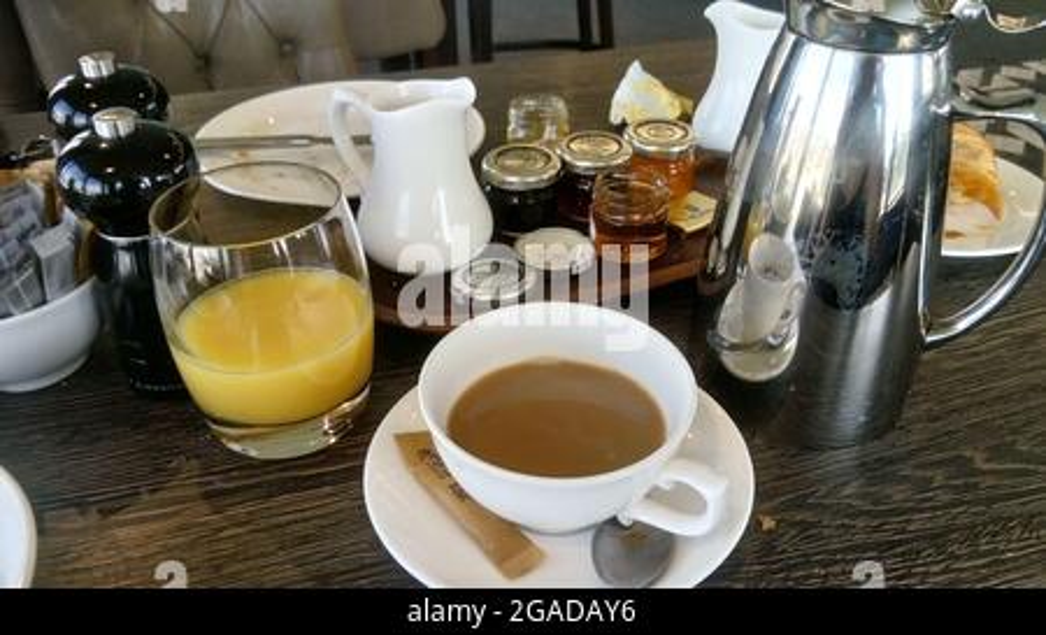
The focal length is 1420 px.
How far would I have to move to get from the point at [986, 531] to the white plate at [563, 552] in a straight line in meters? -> ~0.174 meters
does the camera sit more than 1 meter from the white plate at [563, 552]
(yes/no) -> no
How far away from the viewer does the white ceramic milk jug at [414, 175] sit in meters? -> Close to 0.671 meters.
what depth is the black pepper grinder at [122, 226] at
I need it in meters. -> I'd estimate 0.606 meters.
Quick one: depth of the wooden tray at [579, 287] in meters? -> Approximately 0.686 meters.
